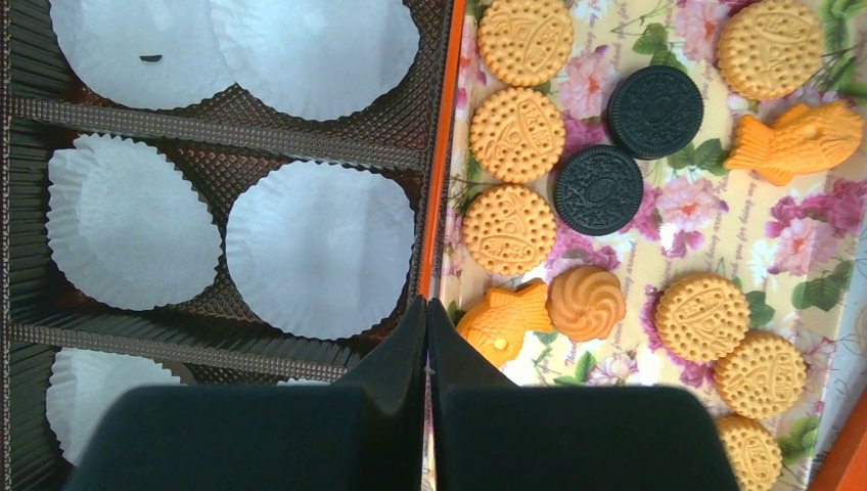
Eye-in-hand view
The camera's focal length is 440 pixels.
width of the golden cookie seen at (510, 225) less than 3 inches? -> Yes
camera frame: the location of the white paper cup seen at (134, 234) relative to the black cookie seen at (600, 181), as left/right, up/down, forward/back distances? A rough figure will do. -> Left 10 inches, then down 1 inch, then forward 1 inch
Is the golden cookie seen at (510, 225) to the right of the tray seen at (721, 224) or to the left of it, in the image? -> Left
Hey, can you tell me if the black cookie seen at (600, 181) is narrower than 1 inch? -> No
